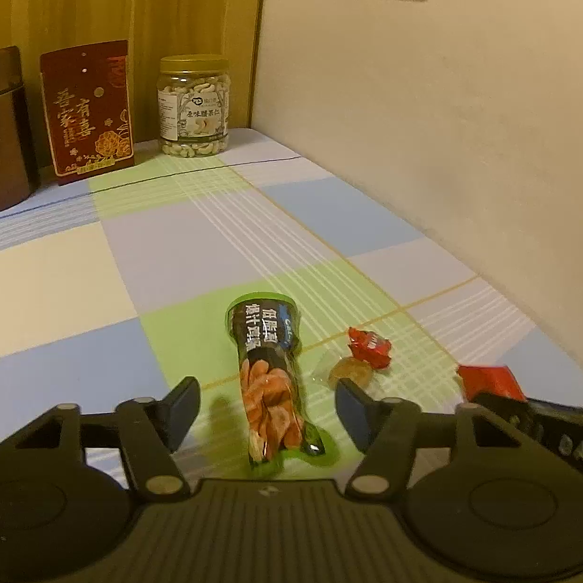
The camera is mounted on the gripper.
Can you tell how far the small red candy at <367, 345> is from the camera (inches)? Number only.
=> 7.9
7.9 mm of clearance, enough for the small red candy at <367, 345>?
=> nope
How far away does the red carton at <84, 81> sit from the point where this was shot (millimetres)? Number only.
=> 303
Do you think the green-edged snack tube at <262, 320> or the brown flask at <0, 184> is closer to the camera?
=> green-edged snack tube
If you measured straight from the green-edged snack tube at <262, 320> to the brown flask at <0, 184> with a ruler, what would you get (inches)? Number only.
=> 13.9
